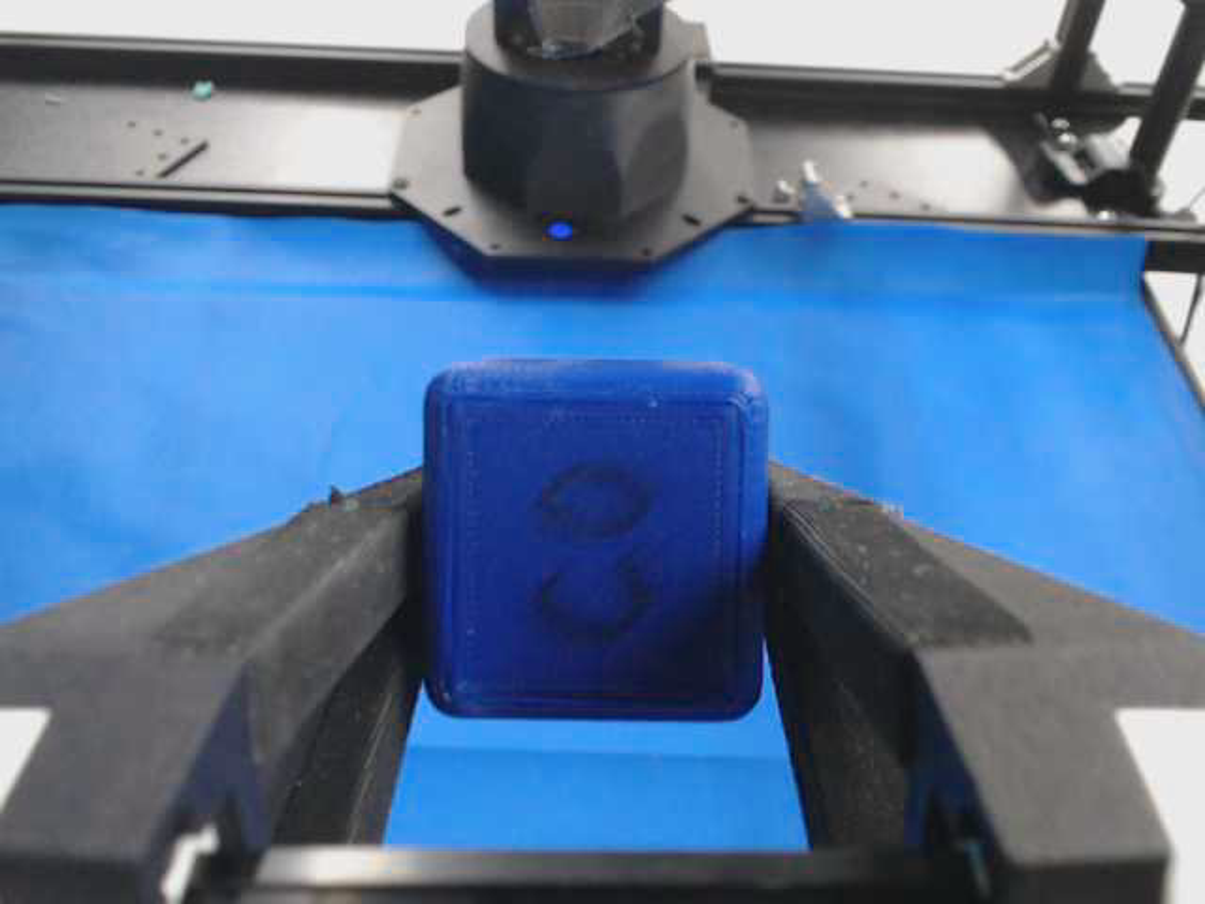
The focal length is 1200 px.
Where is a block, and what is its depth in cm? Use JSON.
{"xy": [594, 567], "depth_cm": 13.6}
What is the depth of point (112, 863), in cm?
8.5
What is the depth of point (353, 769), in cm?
12.9
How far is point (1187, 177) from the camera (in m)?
0.75
